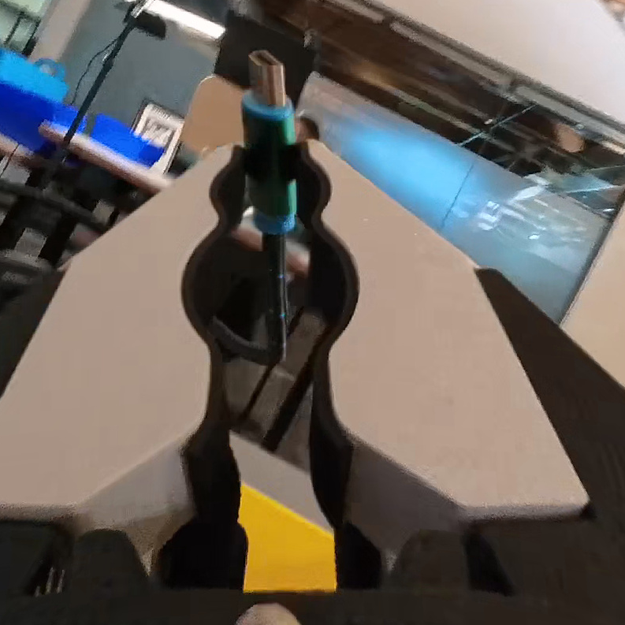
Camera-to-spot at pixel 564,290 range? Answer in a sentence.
From the lens, the spot at pixel 564,290 is about 4.22 metres away.
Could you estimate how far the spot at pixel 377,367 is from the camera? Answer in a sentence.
The z-distance from the camera to the spot at pixel 377,367 is 0.08 metres.
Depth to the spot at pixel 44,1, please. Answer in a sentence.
The camera's distance to the spot at pixel 44,1 comes out to 3.98 metres.
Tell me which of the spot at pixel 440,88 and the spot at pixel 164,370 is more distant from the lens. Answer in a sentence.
Of the spot at pixel 440,88 and the spot at pixel 164,370, the one farther from the camera is the spot at pixel 440,88.
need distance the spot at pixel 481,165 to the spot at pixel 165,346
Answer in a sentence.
The vector from the spot at pixel 481,165 to the spot at pixel 165,346 has a length of 4.29 metres.
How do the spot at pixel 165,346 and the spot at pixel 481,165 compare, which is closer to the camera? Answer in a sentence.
Of the spot at pixel 165,346 and the spot at pixel 481,165, the shallower in depth is the spot at pixel 165,346.
